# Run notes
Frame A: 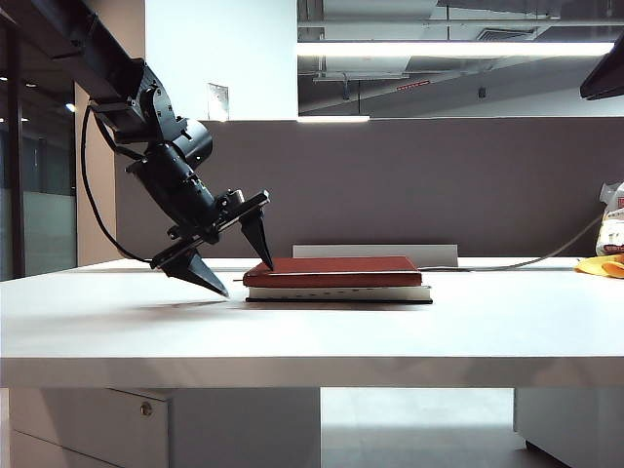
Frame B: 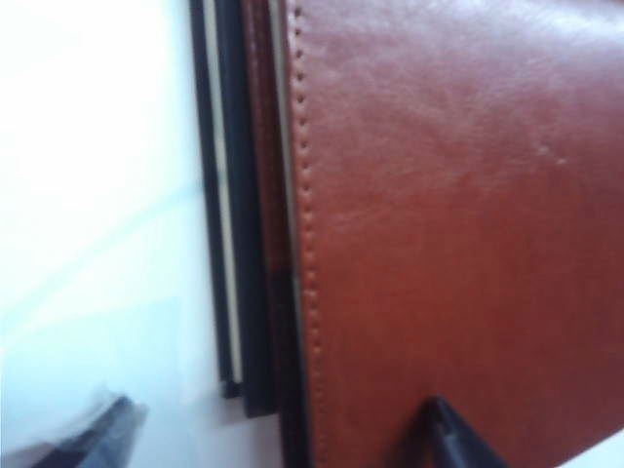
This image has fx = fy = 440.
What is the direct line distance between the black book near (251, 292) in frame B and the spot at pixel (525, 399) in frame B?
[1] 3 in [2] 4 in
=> [1]
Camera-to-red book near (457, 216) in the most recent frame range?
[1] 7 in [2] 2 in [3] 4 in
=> [3]
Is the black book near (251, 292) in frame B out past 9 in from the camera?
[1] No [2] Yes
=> [1]
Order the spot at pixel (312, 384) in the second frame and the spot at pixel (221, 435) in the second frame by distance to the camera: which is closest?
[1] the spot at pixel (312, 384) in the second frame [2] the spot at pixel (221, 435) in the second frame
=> [1]
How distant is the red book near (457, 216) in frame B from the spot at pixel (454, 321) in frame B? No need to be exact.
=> 1 in
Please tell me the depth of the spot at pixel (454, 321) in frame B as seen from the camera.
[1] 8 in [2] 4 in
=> [2]
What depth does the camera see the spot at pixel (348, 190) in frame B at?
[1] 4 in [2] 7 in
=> [1]
